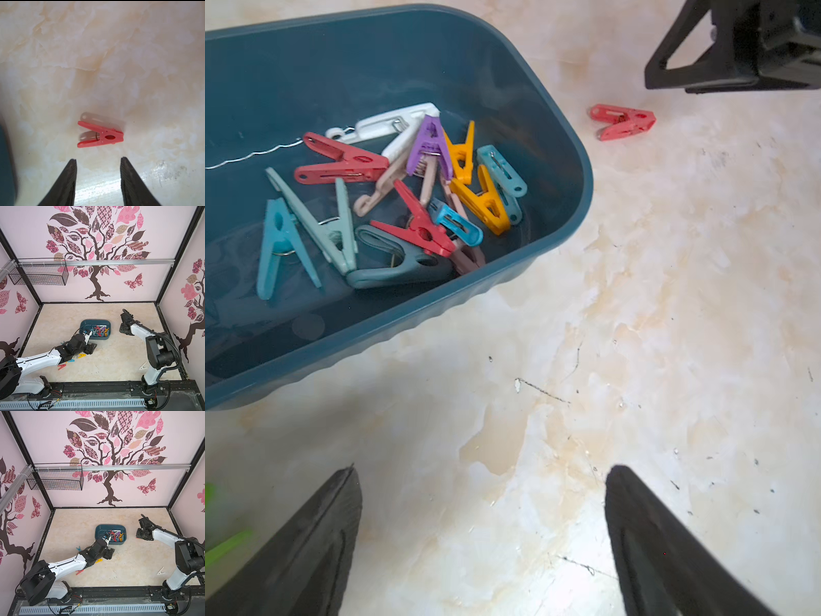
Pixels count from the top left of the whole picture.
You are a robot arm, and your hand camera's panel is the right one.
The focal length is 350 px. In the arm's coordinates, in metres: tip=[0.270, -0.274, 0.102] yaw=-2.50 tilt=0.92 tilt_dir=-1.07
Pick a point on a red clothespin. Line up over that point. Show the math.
Red clothespin: pixel (622, 121)
Going straight down, the gripper lands at: (444, 481)
Gap right in the image: about 0.141 m
Gap up in the image: about 0.258 m
Image right, in the arm's axes = (cos(yaw), sin(yaw)) = (cos(-2.50), sin(-2.50)) = (-0.801, -0.598)
Image up, in the arm's axes = (-sin(yaw), cos(yaw)) = (0.598, -0.801)
Move = gap right * image right + gap up * image up = 0.141 * (-0.801, -0.598) + 0.258 * (0.598, -0.801) = (0.041, -0.291) m
New position = tip + move = (0.270, -0.274) + (0.041, -0.291) = (0.311, -0.565) m
Length of the move = sqrt(0.041^2 + (-0.291)^2) = 0.294 m
Lined up before the move (within 0.02 m)? 0.294 >= 0.02, so no
